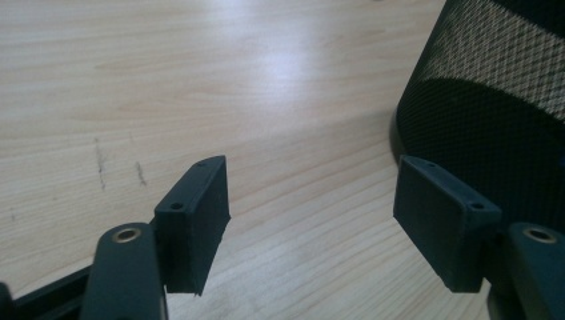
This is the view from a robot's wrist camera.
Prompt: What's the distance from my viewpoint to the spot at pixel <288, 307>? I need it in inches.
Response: 5.8 inches

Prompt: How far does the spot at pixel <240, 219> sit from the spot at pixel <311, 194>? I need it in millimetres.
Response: 50 millimetres

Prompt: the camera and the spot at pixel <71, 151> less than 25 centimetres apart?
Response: Yes

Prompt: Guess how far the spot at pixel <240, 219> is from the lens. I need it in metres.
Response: 0.173 metres

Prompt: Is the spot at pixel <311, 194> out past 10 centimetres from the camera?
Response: Yes

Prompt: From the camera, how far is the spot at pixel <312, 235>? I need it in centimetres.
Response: 17.5 centimetres

